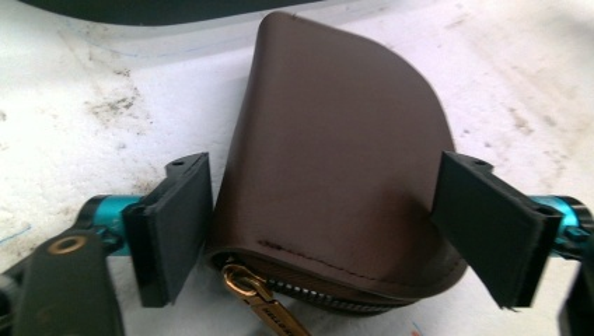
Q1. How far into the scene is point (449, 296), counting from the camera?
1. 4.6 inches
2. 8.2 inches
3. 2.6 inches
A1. 1

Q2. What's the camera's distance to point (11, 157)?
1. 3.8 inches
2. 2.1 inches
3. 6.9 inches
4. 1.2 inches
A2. 1

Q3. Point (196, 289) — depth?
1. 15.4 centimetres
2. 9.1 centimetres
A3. 2

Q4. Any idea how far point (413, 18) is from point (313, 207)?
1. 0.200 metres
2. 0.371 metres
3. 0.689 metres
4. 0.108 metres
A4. 1

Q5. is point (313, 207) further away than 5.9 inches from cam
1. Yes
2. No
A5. 2

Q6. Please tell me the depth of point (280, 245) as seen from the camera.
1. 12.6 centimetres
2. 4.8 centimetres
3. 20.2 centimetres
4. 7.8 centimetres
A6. 4

